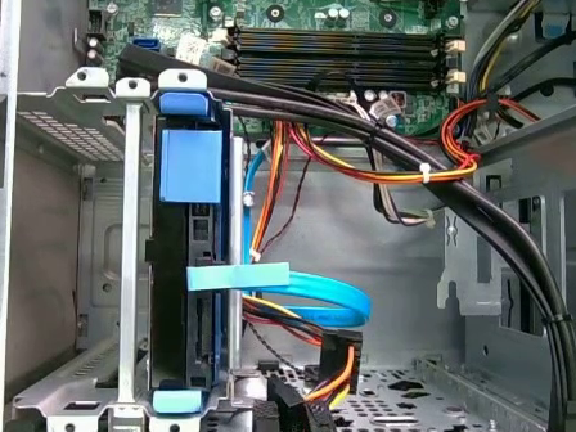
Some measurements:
In terms of distance from the camera, does the disk at [188, 295] exceed the surface at [417, 428]? Yes or no?

no

Ranking the surface at [336, 301] and the surface at [67, 40] by distance from the camera, which comes out farther?

surface at [67, 40]

How far into the scene is the surface at [117, 404], counting from the camera in inches? Digits only.

6.8

When you look at this picture and think about how far things are from the camera, which would you say is nearer, the surface at [291, 288] or the surface at [157, 39]?

surface at [291, 288]

Find the depth of the surface at [288, 126]. (in inches) Digits only.

10.7

